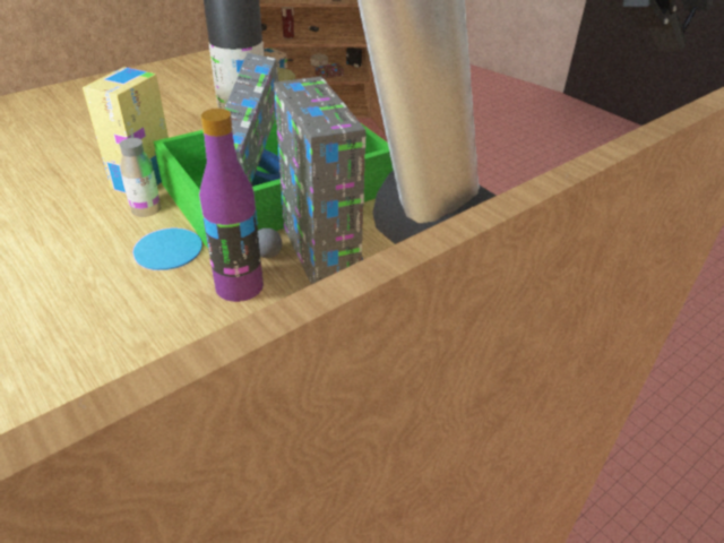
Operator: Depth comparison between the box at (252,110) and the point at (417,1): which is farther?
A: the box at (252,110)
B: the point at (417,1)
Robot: A
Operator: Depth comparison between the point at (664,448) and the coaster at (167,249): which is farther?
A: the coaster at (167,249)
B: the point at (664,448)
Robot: B
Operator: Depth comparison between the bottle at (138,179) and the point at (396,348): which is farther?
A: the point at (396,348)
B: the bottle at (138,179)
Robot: B
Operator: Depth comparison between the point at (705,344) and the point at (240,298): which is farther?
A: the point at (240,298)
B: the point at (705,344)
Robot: B
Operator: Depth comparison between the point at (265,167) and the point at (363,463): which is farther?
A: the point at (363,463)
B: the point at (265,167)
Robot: B
